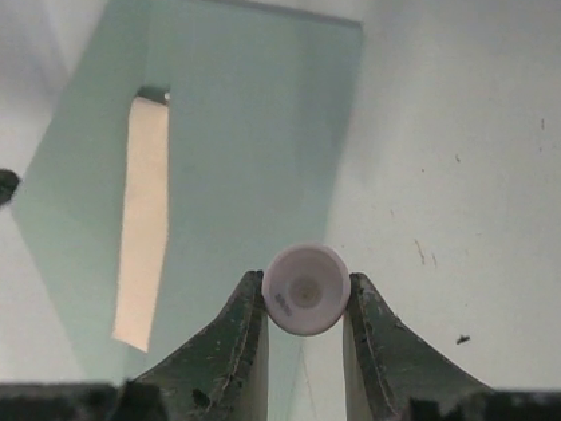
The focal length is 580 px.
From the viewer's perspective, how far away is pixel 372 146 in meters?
0.214

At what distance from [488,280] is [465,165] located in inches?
1.60

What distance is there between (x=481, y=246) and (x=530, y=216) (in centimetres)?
2.0

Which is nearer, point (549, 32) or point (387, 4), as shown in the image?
point (549, 32)

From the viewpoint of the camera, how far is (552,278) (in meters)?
0.182

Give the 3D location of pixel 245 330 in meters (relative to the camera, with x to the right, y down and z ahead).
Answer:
(-0.006, 0.021, 0.101)

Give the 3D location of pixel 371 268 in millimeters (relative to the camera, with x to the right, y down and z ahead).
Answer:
(36, 23, 222)

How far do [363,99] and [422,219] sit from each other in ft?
0.161

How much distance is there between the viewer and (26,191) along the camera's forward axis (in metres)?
0.355

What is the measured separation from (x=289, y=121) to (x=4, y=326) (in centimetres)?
27.4

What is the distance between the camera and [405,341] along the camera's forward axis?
3.76 inches

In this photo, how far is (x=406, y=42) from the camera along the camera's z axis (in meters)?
0.200

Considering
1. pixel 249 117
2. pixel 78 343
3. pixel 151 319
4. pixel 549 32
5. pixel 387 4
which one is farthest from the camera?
pixel 78 343

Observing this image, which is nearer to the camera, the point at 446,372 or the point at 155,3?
the point at 446,372

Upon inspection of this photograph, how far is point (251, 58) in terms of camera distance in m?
0.240

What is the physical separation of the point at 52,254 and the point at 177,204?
0.113 metres

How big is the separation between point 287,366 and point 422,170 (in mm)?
108

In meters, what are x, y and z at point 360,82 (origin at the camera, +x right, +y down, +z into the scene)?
(0.030, -0.047, 0.212)

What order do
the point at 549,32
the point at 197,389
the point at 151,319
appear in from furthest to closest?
the point at 151,319
the point at 549,32
the point at 197,389

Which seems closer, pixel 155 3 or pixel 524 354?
pixel 524 354

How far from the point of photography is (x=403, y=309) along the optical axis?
0.216 metres

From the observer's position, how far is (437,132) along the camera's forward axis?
19.8 cm

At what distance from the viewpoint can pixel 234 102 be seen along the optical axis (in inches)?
9.78
